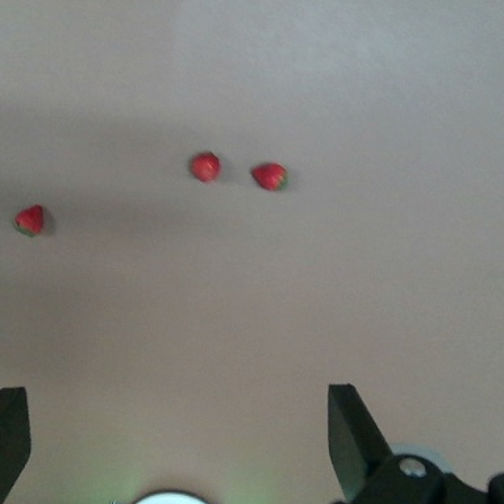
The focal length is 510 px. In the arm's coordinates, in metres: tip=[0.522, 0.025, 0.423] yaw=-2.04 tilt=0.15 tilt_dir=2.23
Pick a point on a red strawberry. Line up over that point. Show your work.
Red strawberry: pixel (271, 176)
Going straight down, the gripper lands at: (222, 167)
Offset right in the picture: about 0.054 m
Offset up in the picture: about -0.007 m
Picture right, in the arm's axes = (cos(yaw), sin(yaw)) = (cos(-2.04), sin(-2.04)) = (-0.452, -0.892)
Picture up, in the arm's axes = (-sin(yaw), cos(yaw)) = (0.892, -0.452)
Move = offset right * picture right + offset up * picture up = 0.054 * (-0.452, -0.892) + (-0.007) * (0.892, -0.452) = (-0.031, -0.045) m
New position = tip + move = (0.522, 0.025) + (-0.031, -0.045) = (0.491, -0.020) m
Distance to move = sqrt((-0.031)^2 + (-0.045)^2) = 0.055 m
Lined up to begin with (within 0.02 m)? 0.055 >= 0.02, so no
